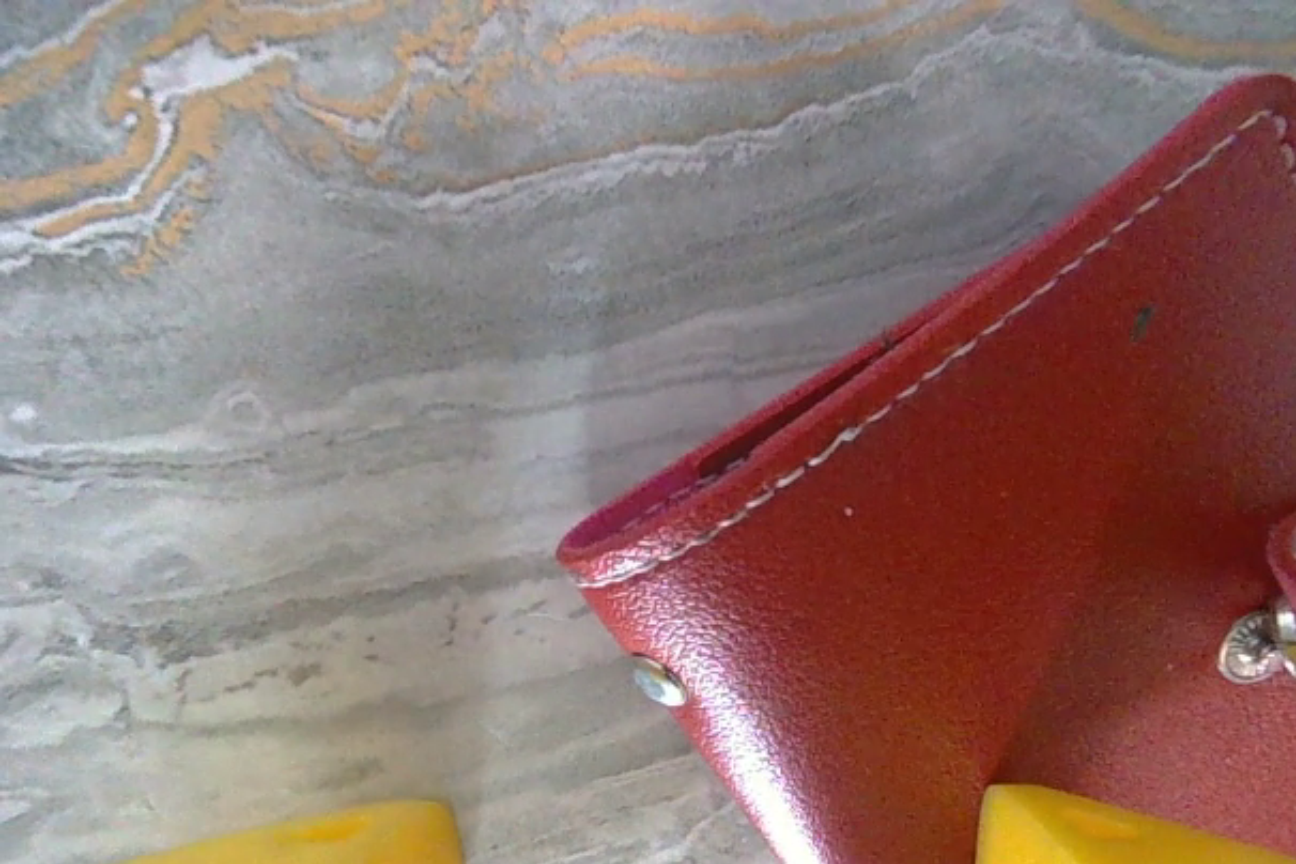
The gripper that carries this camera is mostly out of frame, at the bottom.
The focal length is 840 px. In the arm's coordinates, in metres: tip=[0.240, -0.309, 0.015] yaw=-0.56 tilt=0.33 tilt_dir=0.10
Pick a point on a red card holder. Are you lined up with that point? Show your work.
Red card holder: pixel (967, 565)
Going straight down, the gripper lands at: (695, 805)
Offset right in the image ≈ 0.023 m
Offset up in the image ≈ 0.032 m
Image right, in the arm's axes = (cos(yaw), sin(yaw)) = (cos(-0.56), sin(-0.56)) = (0.847, -0.531)
Image up, in the arm's axes = (-sin(yaw), cos(yaw)) = (0.531, 0.847)
Move = offset right × image right + offset up × image up = 0.023 × (0.847, -0.531) + 0.032 × (0.531, 0.847) = (0.036, 0.015) m
New position = tip + move = (0.240, -0.309) + (0.036, 0.015) = (0.276, -0.294) m
Length of the move = √(0.036² + 0.015²) = 0.039 m
Lined up (within 0.02 m)? 0.039 ≥ 0.02, so no
